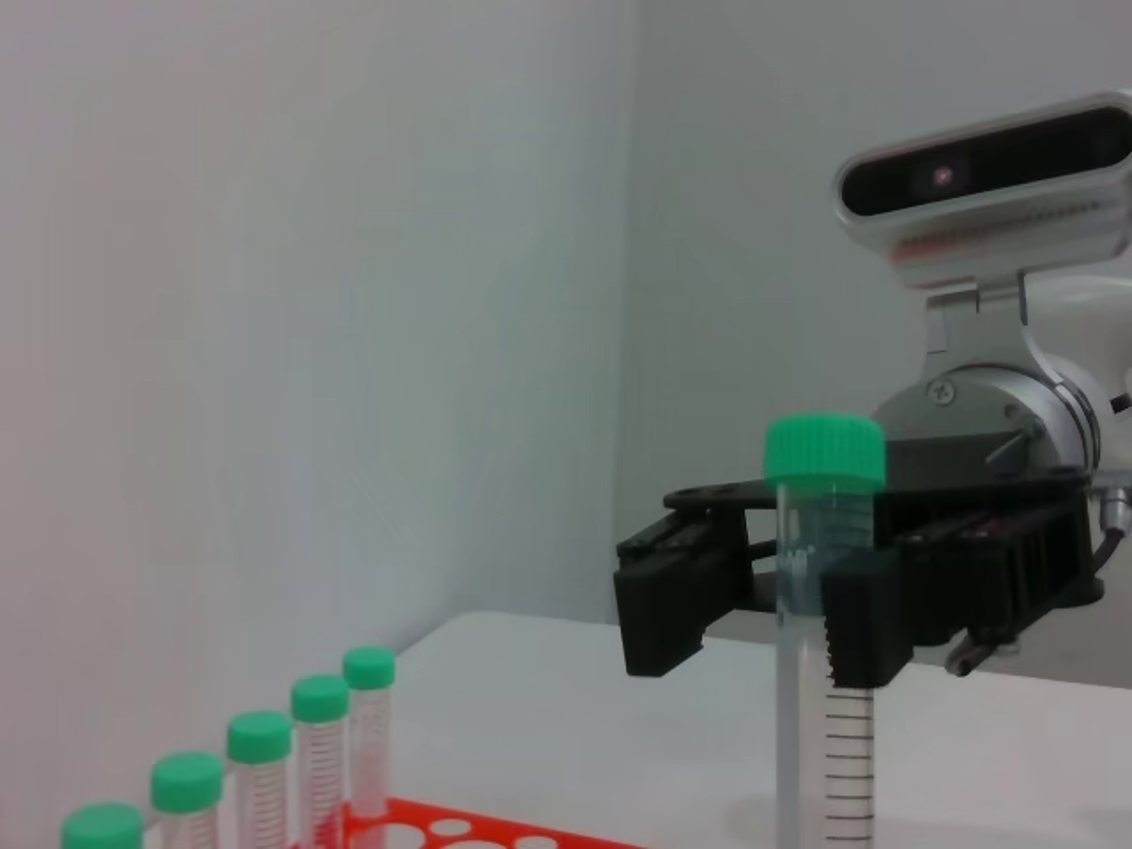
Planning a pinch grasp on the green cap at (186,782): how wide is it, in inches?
0.8

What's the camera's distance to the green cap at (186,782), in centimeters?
33.6

